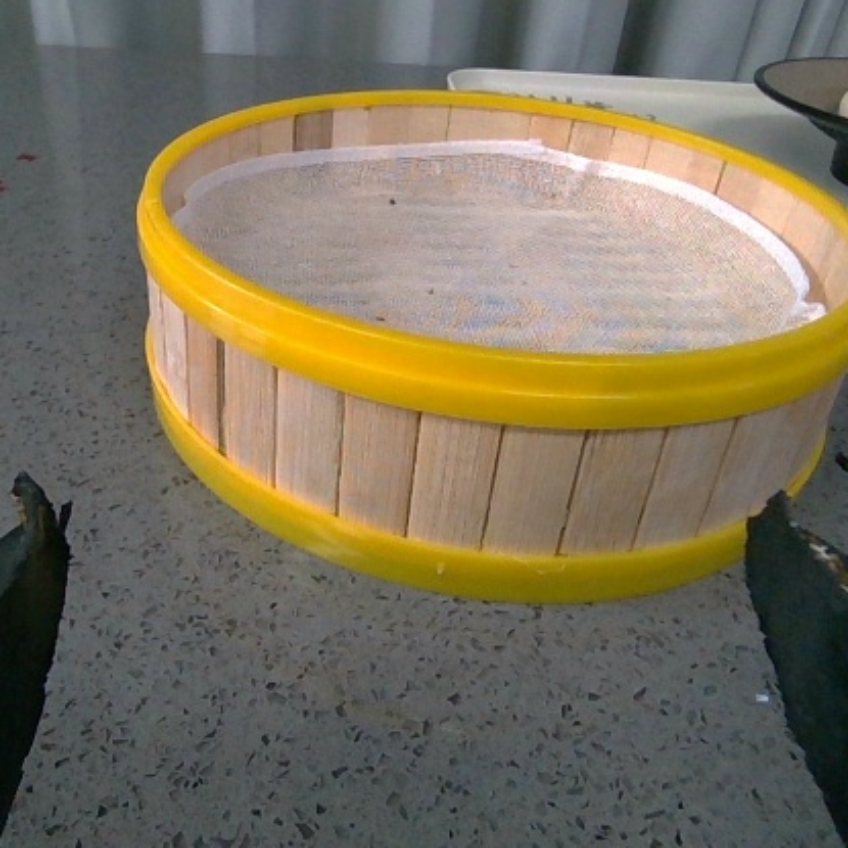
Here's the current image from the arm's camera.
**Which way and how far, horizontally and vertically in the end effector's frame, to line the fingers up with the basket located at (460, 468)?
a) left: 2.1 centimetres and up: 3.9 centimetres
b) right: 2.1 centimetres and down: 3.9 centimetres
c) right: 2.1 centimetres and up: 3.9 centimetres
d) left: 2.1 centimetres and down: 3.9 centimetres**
b

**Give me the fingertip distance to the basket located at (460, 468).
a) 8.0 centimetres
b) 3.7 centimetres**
a

